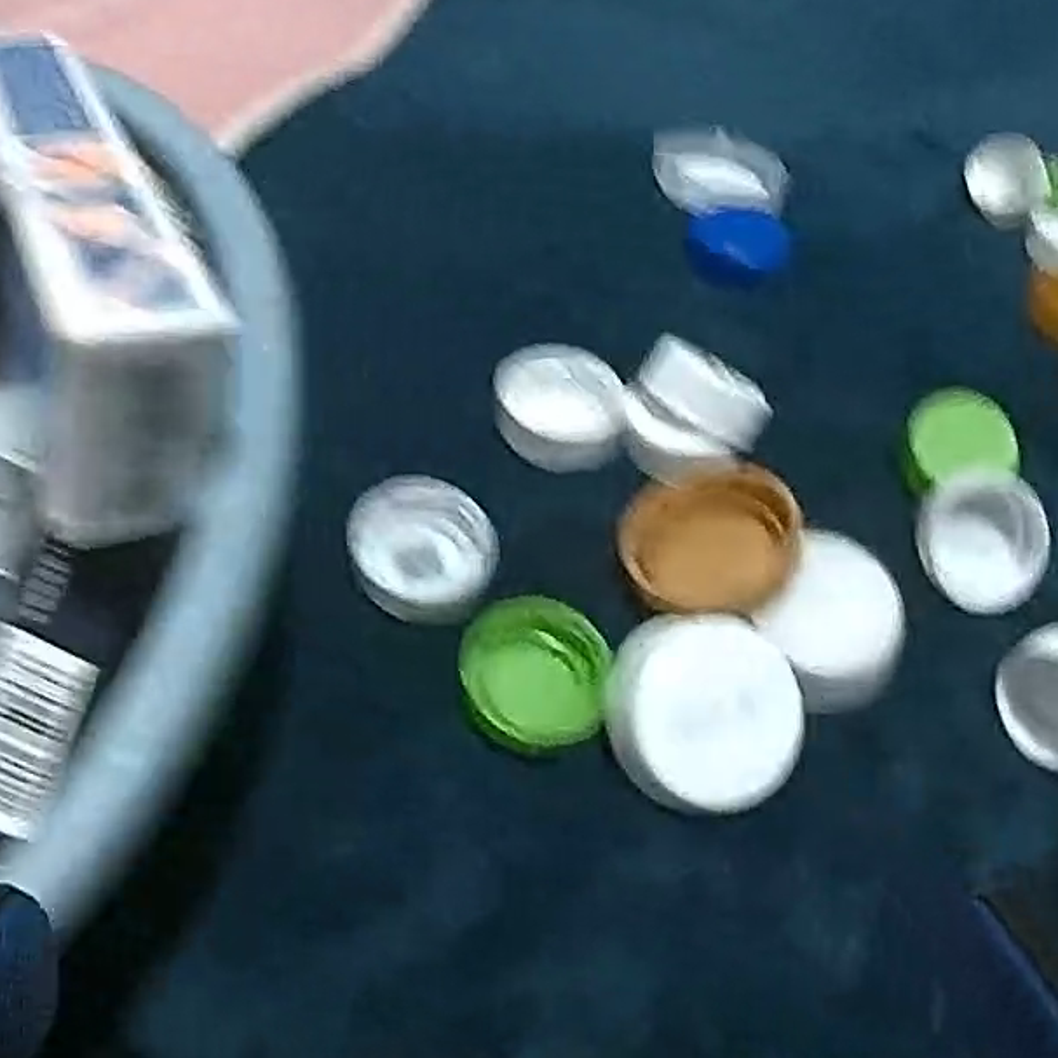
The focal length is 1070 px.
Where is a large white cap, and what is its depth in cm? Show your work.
Location: (705, 712)
Opposite edges: (706, 616), (706, 814)
Size in the image = 814 − 616 = 198 px
Physical size ≈ 3.9 cm
Distance from the camera = focal length × physical size / size in the image = 1070 × 3.9 / 198 = 21.1 cm
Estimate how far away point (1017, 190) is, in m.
0.32
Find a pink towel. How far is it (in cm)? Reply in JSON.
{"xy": [199, 7], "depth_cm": 38.1}
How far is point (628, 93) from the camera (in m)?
0.35
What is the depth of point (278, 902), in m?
0.19
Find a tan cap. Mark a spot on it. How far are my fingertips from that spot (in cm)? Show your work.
Where the fingertips would meet: pixel (517, 870), depth ≈ 13.1 cm
Tan cap: pixel (710, 534), depth ≈ 23.1 cm
Forward = object depth − fingertip depth = 23.1 − 13.1 = 10.0 cm
Right of the fingertips ≈ 4.2 cm
Down from the fingertips ≈ -4.7 cm
Straight-line distance = √(forward² + right² + down²) = √(10.0² + 4.2² + (-4.7)²) = 11.8 cm
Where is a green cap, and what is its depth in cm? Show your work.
Location: (535, 671)
Opposite edges: (523, 753), (542, 597)
Size in the image = √((542 − 523)² + (753 − 597)²) = 157 px
Physical size ≈ 3.2 cm
Distance from the camera = focal length × physical size / size in the image = 1070 × 3.2 / 157 = 21.8 cm
